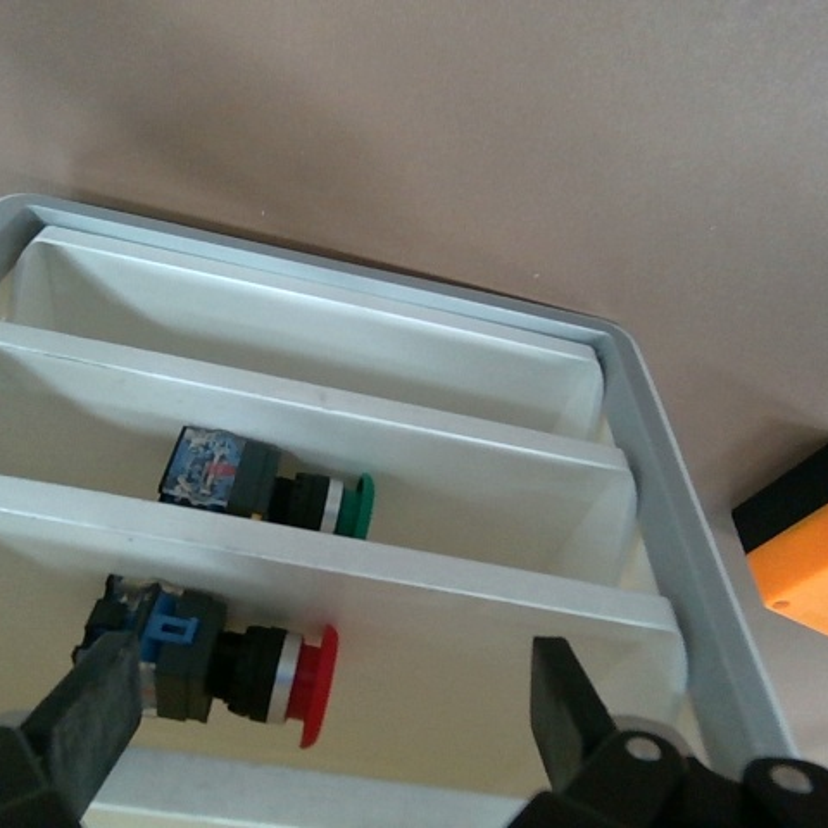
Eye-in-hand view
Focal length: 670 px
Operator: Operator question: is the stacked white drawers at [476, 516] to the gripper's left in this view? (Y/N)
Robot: N.
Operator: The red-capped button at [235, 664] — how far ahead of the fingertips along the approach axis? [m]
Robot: 0.044 metres.
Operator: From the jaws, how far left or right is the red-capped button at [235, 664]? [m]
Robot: 0.035 metres to the left.
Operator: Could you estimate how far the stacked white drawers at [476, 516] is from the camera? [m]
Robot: 0.274 metres.
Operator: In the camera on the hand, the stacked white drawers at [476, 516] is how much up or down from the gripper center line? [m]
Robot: 0.014 metres up.
